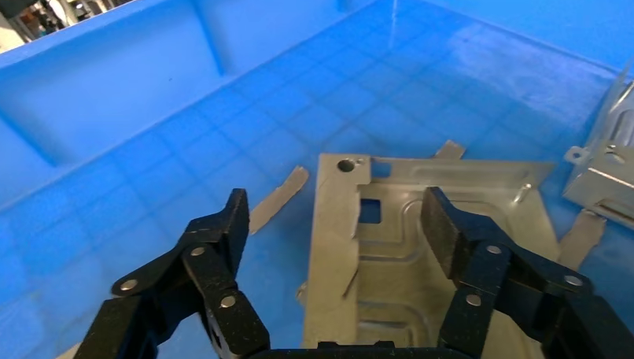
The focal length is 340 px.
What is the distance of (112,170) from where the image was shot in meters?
0.234

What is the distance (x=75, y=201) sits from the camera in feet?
0.720

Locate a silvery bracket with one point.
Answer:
(402, 257)

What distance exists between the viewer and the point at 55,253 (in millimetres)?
196

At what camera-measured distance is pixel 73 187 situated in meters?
0.227
